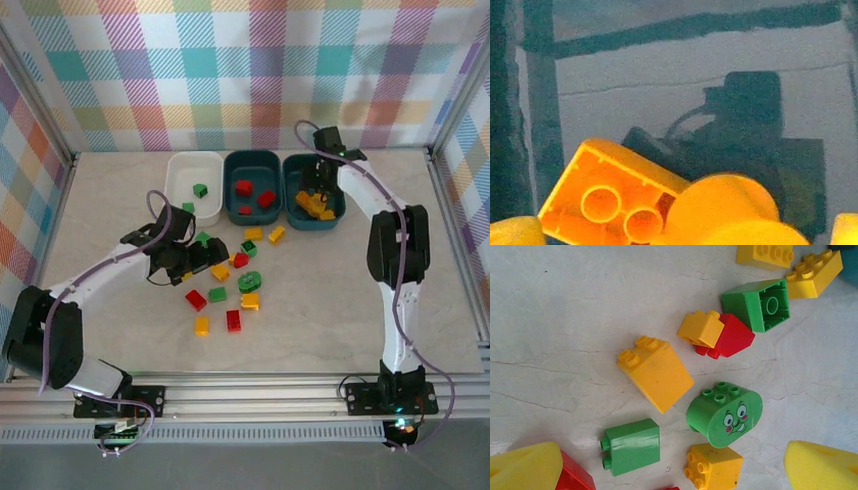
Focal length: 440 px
What's the approach-axis offset to the upturned brick located at (613, 199) from the fingertips (inches)?
=> ~1.6 in
How far to the side of the end effector does the upturned brick located at (613, 199) lie (inches)?
=> 0.9 in left
